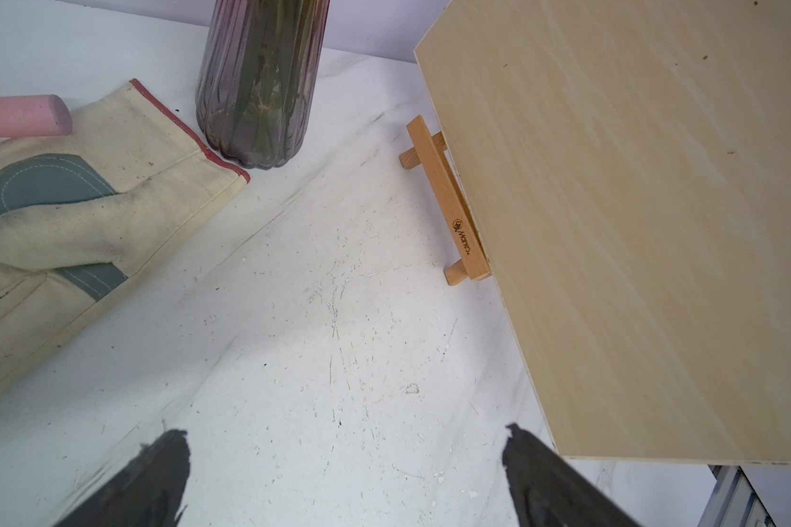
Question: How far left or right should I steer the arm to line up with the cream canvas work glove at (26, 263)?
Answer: 0.20 meters left, more or less.

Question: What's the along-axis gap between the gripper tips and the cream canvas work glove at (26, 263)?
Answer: About 0.12 meters.

